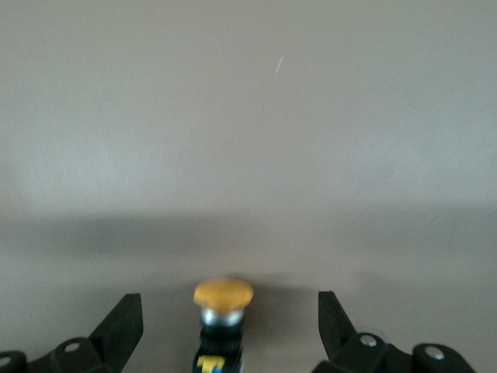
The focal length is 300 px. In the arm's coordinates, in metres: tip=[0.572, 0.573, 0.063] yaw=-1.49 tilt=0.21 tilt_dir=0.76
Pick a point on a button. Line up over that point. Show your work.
Button: at (223, 311)
Going straight down, the gripper lands at: (245, 272)
Offset right in the image ≈ -0.011 m
Offset up in the image ≈ -0.018 m
Image right, in the arm's axes = (cos(yaw), sin(yaw)) = (cos(-1.49), sin(-1.49)) = (0.081, -0.997)
Image up, in the arm's axes = (-sin(yaw), cos(yaw)) = (0.997, 0.081)
Move = offset right · image right + offset up · image up = -0.011 · (0.081, -0.997) + (-0.018) · (0.997, 0.081) = (-0.019, 0.010) m
New position = tip + move = (0.572, 0.573) + (-0.019, 0.010) = (0.553, 0.583) m
Distance to move = √((-0.019)² + 0.010²) = 0.021 m
Lined up before the move (within 0.02 m)? 0.021 ≥ 0.02, so no
